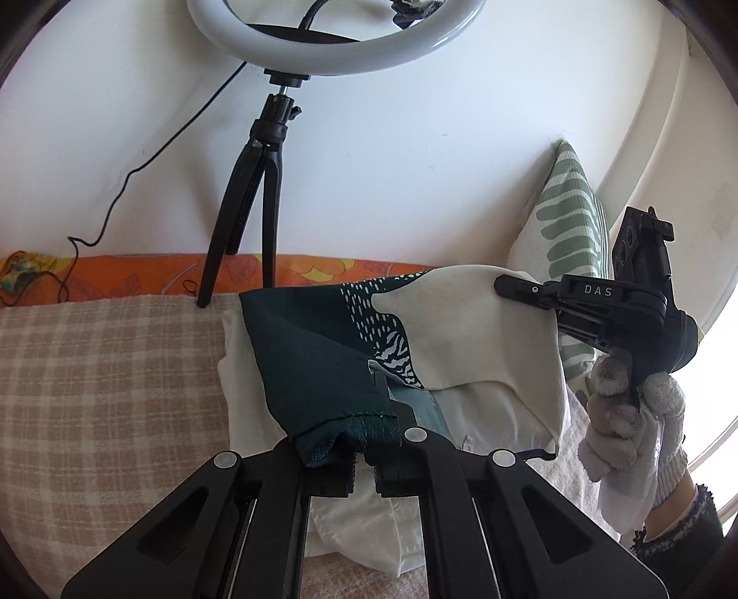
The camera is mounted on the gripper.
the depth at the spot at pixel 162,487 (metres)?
0.12 metres
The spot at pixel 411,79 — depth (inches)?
11 inches
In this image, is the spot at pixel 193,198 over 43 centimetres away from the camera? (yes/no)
No
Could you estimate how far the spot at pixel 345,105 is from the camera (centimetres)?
27 centimetres
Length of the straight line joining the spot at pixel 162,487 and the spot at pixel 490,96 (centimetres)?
59 centimetres
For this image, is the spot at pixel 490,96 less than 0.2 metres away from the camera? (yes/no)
No
